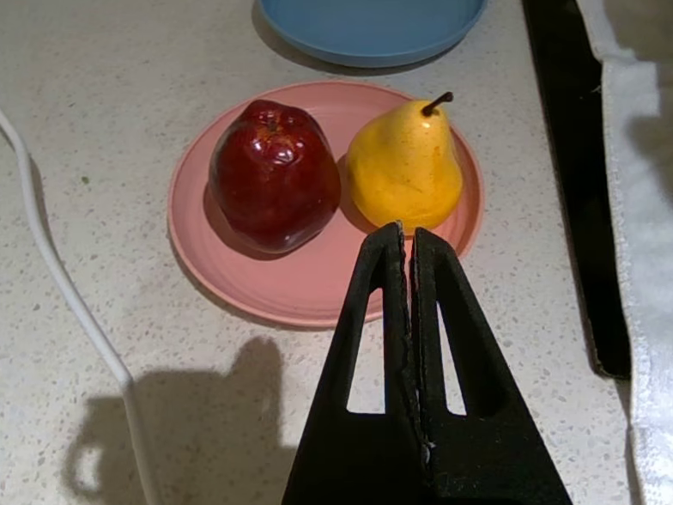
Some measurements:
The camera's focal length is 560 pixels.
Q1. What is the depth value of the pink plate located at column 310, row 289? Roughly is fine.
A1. approx. 31 cm

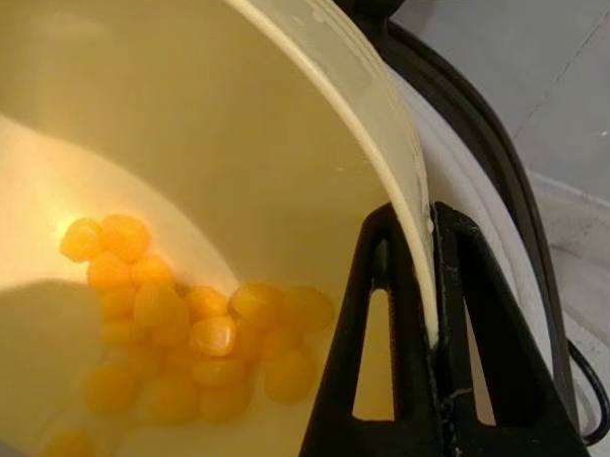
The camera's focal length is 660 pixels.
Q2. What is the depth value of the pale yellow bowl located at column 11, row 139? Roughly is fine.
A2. approx. 17 cm

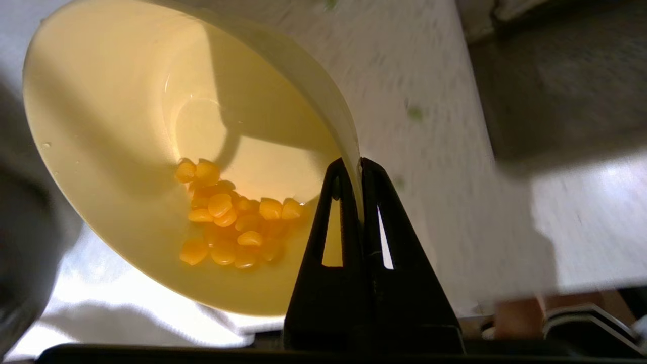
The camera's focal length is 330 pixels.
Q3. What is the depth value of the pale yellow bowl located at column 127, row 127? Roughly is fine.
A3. approx. 15 cm

